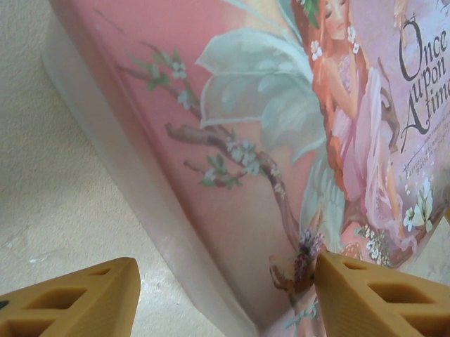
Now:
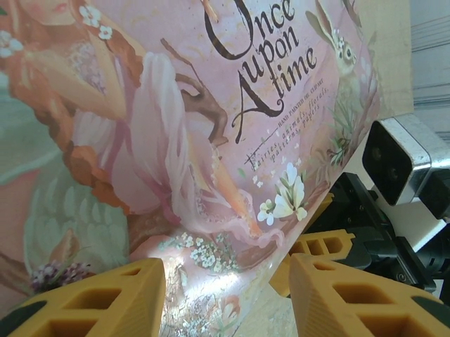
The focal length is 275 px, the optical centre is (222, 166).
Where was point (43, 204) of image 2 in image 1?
[314, 178]
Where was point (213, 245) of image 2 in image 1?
[378, 240]
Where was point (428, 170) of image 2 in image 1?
out of view
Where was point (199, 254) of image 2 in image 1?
[371, 245]
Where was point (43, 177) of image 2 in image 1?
[317, 157]
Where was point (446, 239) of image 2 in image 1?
out of view
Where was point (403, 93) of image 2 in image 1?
out of view
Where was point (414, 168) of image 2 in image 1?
out of view
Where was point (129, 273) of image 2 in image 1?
on the gripper
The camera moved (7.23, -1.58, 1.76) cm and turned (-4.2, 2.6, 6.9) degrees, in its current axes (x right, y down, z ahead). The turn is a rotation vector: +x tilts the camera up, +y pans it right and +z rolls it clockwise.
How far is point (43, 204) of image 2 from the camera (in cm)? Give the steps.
In image 1: (314, 178)
Lens distortion: small
Without the rotation = (314, 178) rotated by (4.2, -2.6, -6.9) degrees = (300, 148)
Parallax in x = 300 − 43 = 257 px
Pixels from centre = 300 − 222 = 78 px
Depth = (focal length × move right − pixels from centre × move ahead) ÷ parallax = (275 × 7.23 − 78 × 1.76) ÷ 257 = (1988.25 − 137.28) ÷ 257 = 1850.97 ÷ 257 = 7.2 cm
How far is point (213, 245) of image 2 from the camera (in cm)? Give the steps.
In image 1: (378, 240)
Lens distortion: small
Without the rotation = (378, 240) rotated by (4.2, -2.6, -6.9) degrees = (366, 200)
Parallax in x = 366 − 213 = 153 px
Pixels from centre = 366 − 222 = 144 px
Depth = (focal length × move right − pixels from centre × move ahead) ÷ parallax = (275 × 7.23 − 144 × 1.76) ÷ 153 = (1988.25 − 253.44) ÷ 153 = 1734.81 ÷ 153 = 11.3 cm
